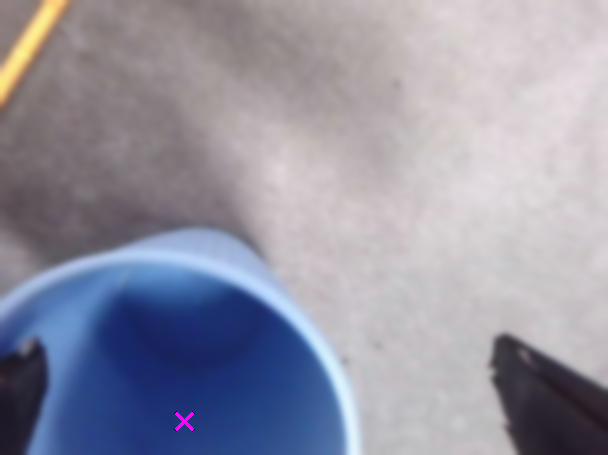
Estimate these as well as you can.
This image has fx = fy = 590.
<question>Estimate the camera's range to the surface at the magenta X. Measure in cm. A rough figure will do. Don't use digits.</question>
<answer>Nineteen centimetres</answer>
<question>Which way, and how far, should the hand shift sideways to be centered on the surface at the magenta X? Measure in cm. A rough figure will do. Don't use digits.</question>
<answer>Three centimetres to the left</answer>
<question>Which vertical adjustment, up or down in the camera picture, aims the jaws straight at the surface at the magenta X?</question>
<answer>Down</answer>
